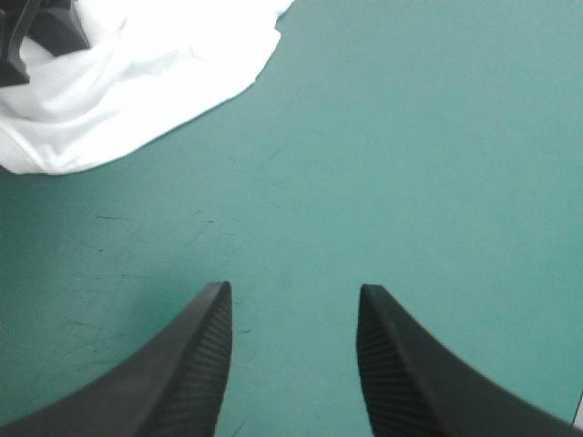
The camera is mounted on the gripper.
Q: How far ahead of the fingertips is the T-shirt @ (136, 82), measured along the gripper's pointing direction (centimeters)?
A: 26.8 cm
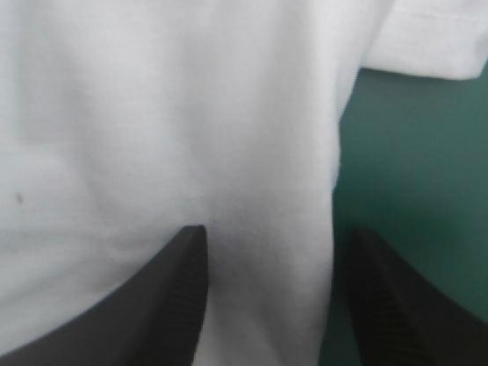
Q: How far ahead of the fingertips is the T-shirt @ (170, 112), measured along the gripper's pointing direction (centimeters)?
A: 1.1 cm
